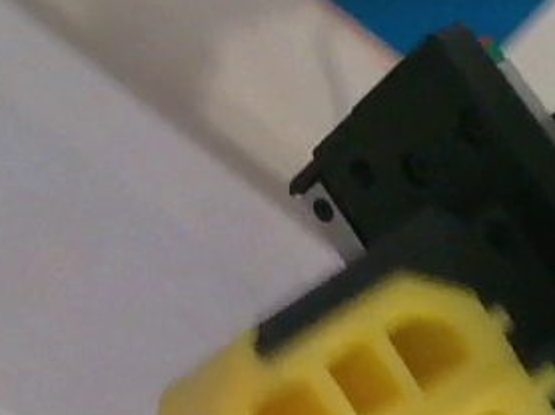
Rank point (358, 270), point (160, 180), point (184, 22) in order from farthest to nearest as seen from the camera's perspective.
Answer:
point (184, 22)
point (160, 180)
point (358, 270)

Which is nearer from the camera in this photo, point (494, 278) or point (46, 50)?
point (494, 278)

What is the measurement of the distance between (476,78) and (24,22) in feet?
1.736

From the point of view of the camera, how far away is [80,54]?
2.023 feet

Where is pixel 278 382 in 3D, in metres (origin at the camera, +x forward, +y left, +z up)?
(0.114, 0.000, -0.025)

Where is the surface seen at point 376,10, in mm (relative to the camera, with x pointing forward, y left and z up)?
(624, -70, 143)

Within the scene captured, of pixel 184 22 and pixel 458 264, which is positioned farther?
pixel 184 22

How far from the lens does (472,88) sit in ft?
0.450

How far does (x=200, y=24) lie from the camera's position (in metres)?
0.655

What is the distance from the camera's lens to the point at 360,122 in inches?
6.13

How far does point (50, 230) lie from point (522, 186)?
367 millimetres

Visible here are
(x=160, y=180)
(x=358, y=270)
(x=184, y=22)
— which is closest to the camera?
(x=358, y=270)

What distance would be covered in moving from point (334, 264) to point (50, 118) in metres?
0.243

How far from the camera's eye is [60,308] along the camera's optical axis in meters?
0.420

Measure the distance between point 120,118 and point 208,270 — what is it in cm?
14.3

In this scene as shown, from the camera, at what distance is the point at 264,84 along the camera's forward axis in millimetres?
666

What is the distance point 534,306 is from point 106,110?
490mm

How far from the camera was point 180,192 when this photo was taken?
567mm

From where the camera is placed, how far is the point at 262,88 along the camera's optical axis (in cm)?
66.9

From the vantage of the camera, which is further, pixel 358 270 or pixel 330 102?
pixel 330 102

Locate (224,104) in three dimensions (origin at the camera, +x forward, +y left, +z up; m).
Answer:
(0.682, 0.046, 0.086)

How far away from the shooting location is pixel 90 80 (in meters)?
0.599
